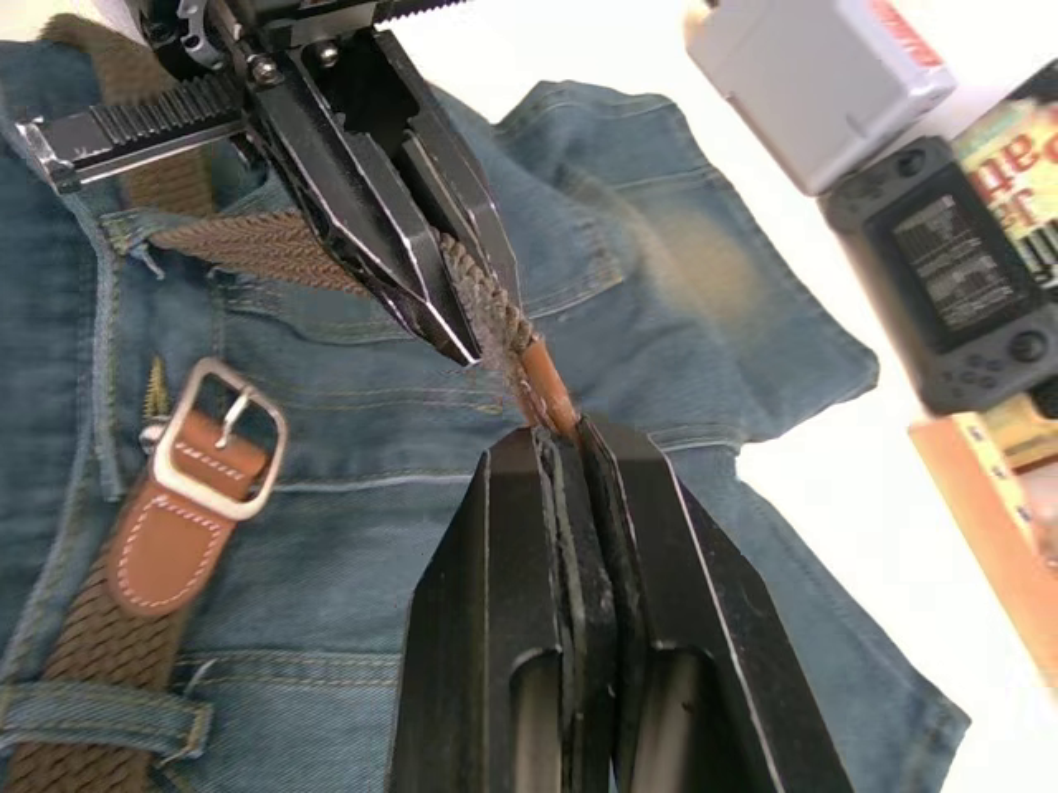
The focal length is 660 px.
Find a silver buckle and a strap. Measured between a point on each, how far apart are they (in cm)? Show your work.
Silver buckle: at (171, 478), depth ≈ 19.0 cm
Strap: at (119, 640), depth ≈ 17.8 cm
Difference in the image plane ≈ 4.3 cm
Depth difference = 19.0 - 17.8 = 1.2 cm
Straight-line distance = √(difference in the image plane² + depth difference²) = √(4.3² + 1.2²) = 4.5 cm
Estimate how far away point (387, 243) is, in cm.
13.1
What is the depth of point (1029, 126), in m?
0.476
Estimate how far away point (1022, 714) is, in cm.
36.8
